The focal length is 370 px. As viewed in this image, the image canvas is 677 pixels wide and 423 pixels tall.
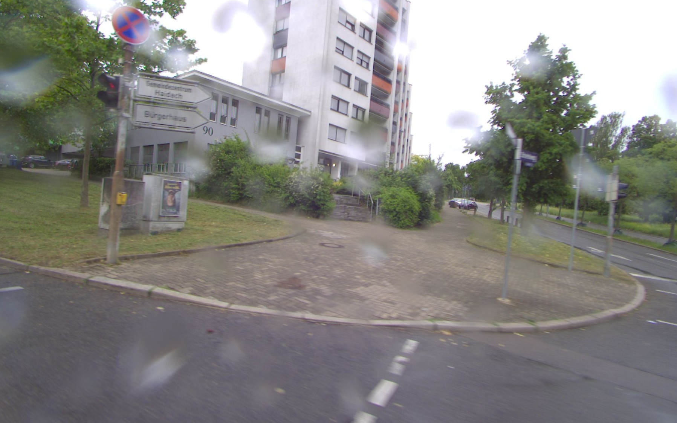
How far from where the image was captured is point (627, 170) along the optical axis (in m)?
29.5

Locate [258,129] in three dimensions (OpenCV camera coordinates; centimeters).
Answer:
(-664, -650, 3081)

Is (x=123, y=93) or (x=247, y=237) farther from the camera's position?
(x=247, y=237)

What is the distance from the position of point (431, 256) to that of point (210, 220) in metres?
7.34

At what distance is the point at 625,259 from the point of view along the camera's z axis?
17957 mm

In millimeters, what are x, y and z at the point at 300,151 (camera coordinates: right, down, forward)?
(-3497, -5344, 34569)

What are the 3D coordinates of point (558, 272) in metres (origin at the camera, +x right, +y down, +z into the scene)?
(6.78, 1.82, 11.45)

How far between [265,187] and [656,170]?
2467 centimetres

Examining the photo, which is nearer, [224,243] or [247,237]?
[224,243]

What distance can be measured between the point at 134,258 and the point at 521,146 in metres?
7.54

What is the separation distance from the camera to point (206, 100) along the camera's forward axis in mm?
6589

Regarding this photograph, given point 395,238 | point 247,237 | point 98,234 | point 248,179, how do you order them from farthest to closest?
point 248,179 → point 395,238 → point 247,237 → point 98,234

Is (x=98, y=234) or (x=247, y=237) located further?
(x=247, y=237)

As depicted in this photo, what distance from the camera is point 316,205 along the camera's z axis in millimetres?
18986

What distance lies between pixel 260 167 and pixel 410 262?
14.0 meters

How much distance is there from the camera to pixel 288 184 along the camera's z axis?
1960 cm

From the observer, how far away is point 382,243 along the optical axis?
13006mm

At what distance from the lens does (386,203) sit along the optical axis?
64.1 ft

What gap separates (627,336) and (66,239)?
1054cm

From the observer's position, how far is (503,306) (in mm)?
6692

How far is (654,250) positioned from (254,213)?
25.1m

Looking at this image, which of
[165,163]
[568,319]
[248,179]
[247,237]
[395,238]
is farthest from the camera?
[165,163]

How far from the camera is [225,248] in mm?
8929
